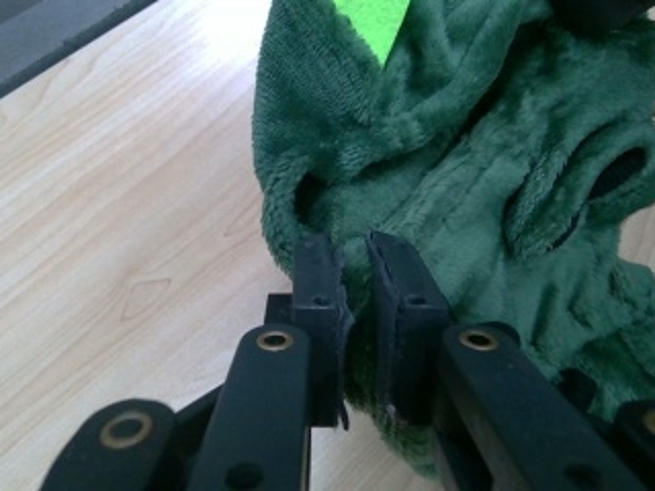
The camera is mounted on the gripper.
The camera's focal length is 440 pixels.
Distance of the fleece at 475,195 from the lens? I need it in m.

0.113

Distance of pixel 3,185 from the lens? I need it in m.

0.259

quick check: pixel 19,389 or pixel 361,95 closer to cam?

pixel 361,95

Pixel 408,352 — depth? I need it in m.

0.076

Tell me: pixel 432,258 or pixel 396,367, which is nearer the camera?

pixel 396,367

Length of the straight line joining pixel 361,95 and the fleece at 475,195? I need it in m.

0.038

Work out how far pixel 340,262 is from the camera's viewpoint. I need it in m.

0.092

